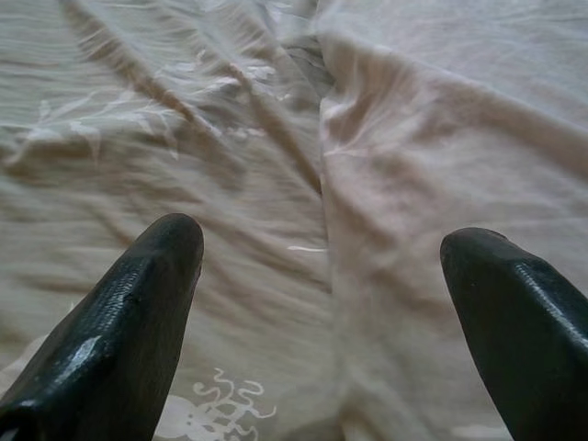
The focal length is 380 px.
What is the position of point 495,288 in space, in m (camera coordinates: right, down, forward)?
(0.041, 0.014, 0.076)

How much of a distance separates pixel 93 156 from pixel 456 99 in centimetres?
25.0

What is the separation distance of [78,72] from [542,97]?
349mm

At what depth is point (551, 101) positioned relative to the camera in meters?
0.197

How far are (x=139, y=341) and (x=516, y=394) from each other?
0.071 m

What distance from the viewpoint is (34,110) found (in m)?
0.289

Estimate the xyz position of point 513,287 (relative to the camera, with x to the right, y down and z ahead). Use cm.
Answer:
(4.2, 1.3, 7.0)

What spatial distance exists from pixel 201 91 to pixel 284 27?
0.123 m

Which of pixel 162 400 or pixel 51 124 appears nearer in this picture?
pixel 162 400

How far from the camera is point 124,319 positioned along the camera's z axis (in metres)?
0.060

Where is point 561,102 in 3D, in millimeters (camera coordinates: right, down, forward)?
(142, -64, 197)

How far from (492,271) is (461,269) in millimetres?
13

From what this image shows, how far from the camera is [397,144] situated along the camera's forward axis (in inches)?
7.31

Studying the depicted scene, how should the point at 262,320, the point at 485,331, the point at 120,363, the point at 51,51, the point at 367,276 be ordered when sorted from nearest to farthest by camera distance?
the point at 120,363
the point at 485,331
the point at 367,276
the point at 262,320
the point at 51,51

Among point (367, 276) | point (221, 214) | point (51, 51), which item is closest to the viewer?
point (367, 276)

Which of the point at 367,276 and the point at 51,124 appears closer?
the point at 367,276

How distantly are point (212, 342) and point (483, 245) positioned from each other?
0.183 m

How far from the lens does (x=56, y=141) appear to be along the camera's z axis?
0.273m

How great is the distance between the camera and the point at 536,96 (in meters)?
0.199

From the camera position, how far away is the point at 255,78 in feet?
1.035

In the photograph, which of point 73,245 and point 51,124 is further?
point 51,124

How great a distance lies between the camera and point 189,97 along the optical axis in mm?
297

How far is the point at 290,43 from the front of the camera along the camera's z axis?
34.9cm
